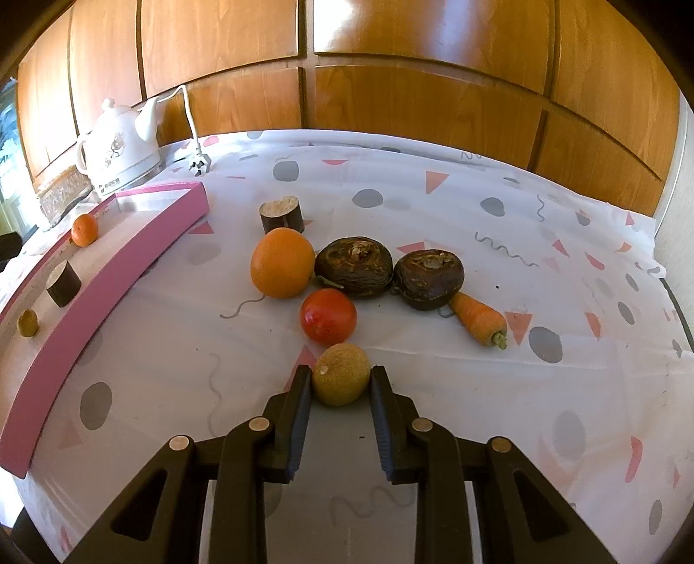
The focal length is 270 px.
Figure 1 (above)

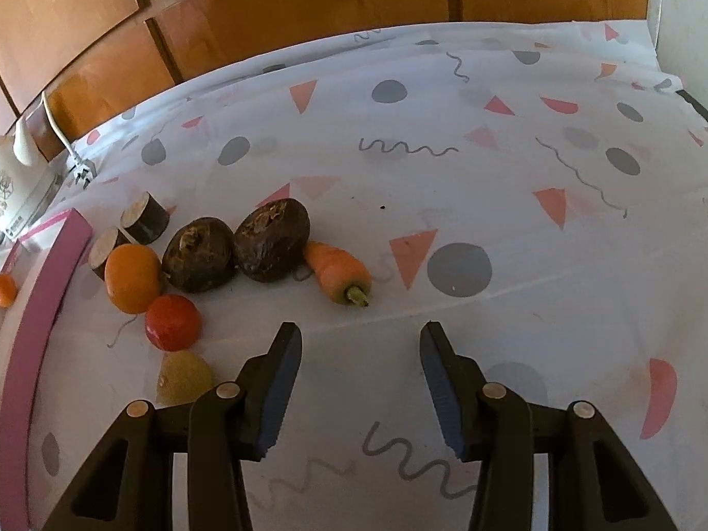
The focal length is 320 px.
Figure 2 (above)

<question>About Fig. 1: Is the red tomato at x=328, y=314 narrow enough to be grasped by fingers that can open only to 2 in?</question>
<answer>yes</answer>
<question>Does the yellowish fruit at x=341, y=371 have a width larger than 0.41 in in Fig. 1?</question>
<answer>yes</answer>
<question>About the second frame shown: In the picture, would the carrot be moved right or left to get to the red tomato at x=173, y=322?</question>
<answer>left</answer>
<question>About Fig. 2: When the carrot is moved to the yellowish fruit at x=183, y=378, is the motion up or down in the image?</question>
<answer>down</answer>
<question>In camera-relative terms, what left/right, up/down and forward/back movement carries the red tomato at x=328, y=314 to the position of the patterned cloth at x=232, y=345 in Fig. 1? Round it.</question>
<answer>left 2 in, down 1 in, forward 0 in</answer>
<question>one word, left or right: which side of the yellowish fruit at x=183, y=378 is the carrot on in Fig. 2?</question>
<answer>right</answer>
